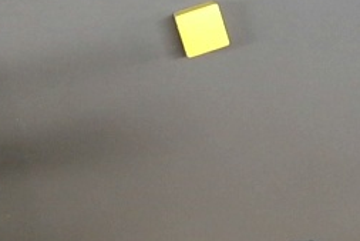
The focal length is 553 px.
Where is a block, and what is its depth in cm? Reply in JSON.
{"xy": [200, 30], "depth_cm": 61.9}
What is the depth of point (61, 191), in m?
0.688
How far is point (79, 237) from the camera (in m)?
0.699
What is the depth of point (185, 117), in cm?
67.6
